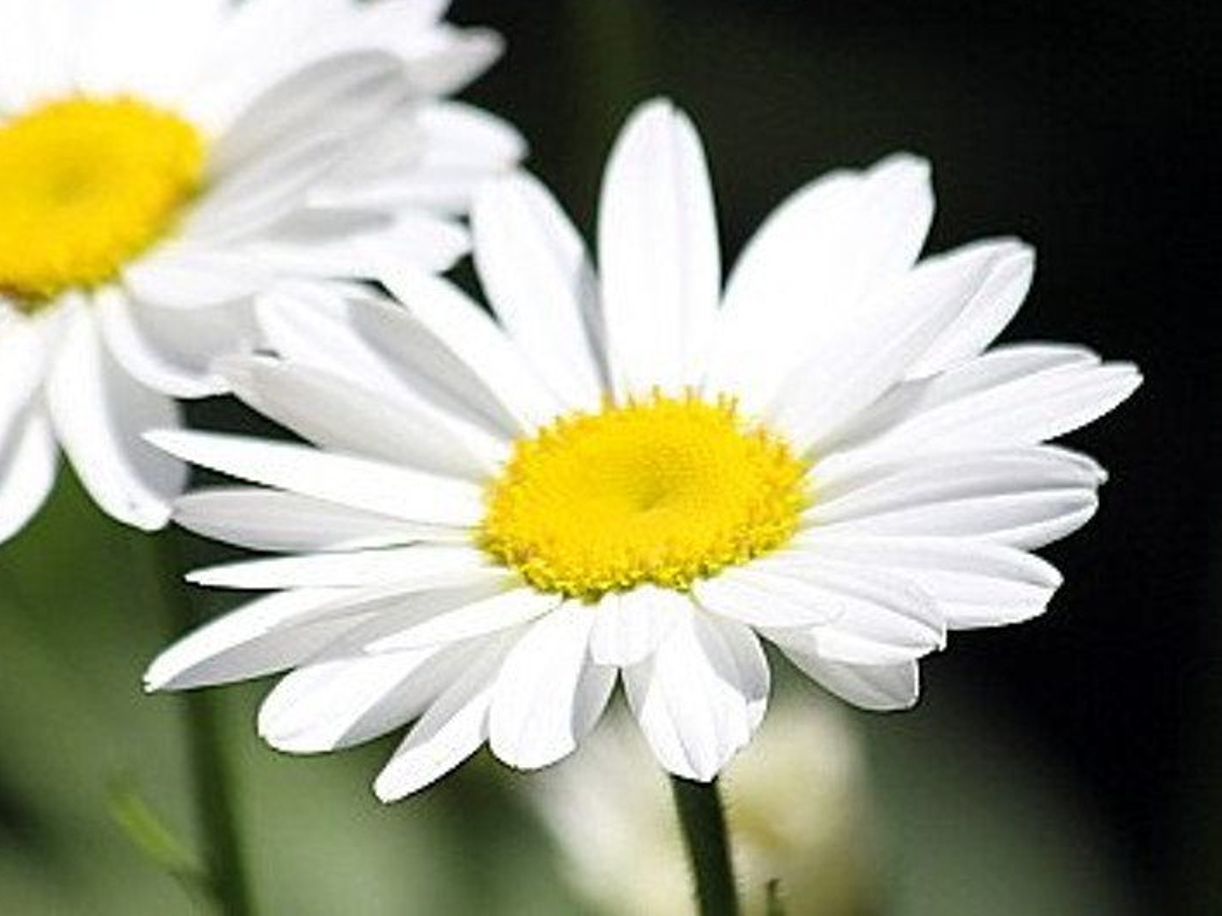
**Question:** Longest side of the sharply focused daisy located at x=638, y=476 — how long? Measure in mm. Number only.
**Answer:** 46

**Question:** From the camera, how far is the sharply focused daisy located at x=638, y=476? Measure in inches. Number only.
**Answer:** 11.4

